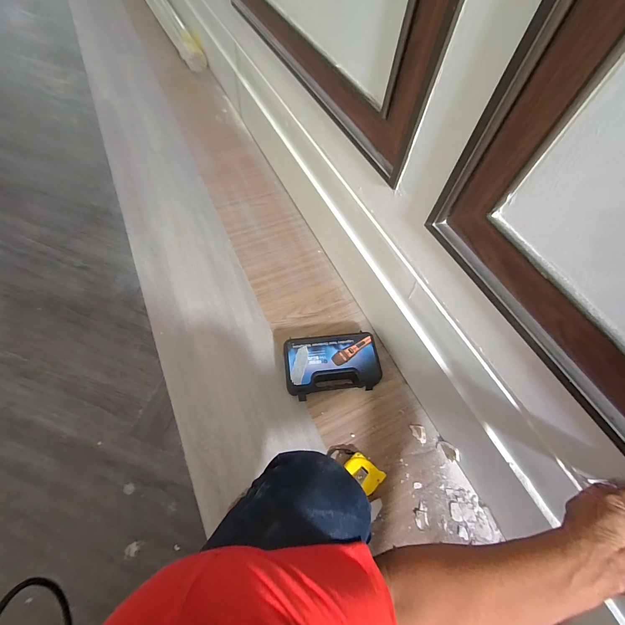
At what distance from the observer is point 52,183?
105.8cm

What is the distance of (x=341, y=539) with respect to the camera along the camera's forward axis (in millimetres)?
312

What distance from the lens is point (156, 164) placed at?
3.781 feet

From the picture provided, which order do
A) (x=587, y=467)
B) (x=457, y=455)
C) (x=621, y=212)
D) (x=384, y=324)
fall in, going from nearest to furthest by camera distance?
1. (x=621, y=212)
2. (x=587, y=467)
3. (x=457, y=455)
4. (x=384, y=324)

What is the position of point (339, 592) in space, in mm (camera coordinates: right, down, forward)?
(23, 230, 242)

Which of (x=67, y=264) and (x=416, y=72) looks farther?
(x=67, y=264)

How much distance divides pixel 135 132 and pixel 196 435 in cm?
125.4

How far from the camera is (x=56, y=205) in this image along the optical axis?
3.324ft

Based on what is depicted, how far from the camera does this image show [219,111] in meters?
1.34

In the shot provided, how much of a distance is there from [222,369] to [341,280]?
1.471 feet

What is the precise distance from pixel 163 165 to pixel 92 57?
92.1 cm

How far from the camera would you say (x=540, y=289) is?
0.40 meters

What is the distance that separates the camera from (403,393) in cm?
78.3

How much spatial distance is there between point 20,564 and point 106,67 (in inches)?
76.54

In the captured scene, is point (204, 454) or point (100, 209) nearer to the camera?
point (204, 454)

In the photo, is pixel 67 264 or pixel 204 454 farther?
pixel 67 264

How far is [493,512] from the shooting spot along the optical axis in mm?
647

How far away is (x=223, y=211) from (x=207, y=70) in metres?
1.02

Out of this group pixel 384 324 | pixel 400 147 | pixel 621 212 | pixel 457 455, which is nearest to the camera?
pixel 621 212

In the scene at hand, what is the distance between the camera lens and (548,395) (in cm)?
43.7

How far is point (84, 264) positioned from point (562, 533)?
120.4 centimetres

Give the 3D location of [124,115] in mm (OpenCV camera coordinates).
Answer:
(-812, -850, 1273)

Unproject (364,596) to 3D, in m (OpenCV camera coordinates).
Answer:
(0.045, 0.249, 0.258)
